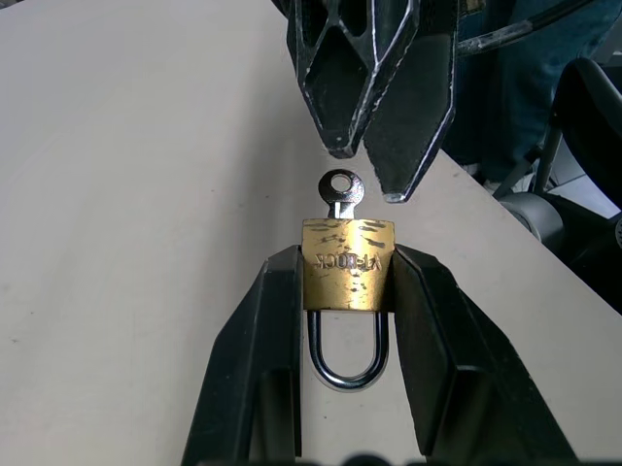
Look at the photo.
sensor-to-brass padlock at pixel (348,265) distance ... 8.7 cm
farther one between the silver key at pixel (342,190) and the surface at (185,92) ... the surface at (185,92)
estimated 3D distance, the silver key at pixel (342,190) to the brass padlock at pixel (348,265) ... 2.1 cm
